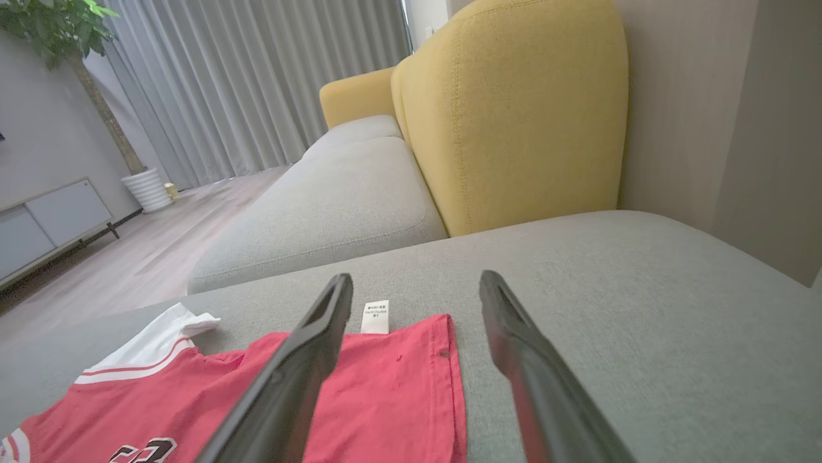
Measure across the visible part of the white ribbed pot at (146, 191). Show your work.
Physical span ≈ 28.2 cm
Opposite edges: (135, 197), (163, 182)
Span in the image = √((163 − 135)² + (197 − 182)²) = 32 px
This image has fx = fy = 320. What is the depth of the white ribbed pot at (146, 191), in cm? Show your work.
Distance = focal length × physical span ÷ span in the image = 320 × 28.2 ÷ 32 = 282.0 cm
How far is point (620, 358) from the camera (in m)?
0.235
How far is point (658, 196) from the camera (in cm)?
51.3
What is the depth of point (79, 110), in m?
2.607
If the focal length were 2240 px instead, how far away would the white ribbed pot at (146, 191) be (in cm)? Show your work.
Distance = focal length × physical span ÷ span in the image = 2240 × 28.2 ÷ 32 = 1974.0 cm
